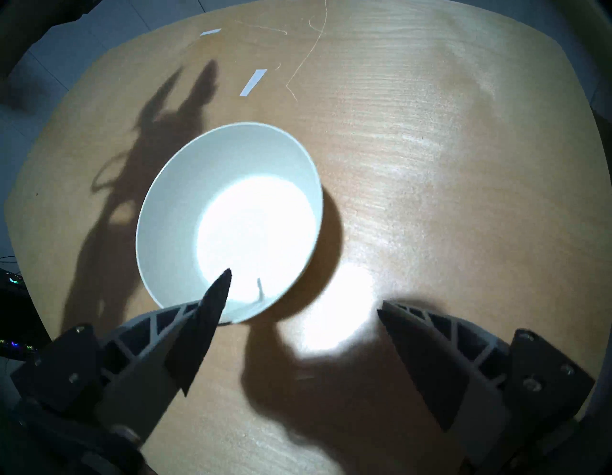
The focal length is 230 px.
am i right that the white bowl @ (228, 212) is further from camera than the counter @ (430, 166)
yes
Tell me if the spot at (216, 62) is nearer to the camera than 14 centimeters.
no
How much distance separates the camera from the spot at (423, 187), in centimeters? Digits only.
15.2
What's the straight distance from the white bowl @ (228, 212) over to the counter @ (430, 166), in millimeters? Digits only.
154
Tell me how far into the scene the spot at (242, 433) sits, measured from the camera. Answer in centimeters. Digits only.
13.0
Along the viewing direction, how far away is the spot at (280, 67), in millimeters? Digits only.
236
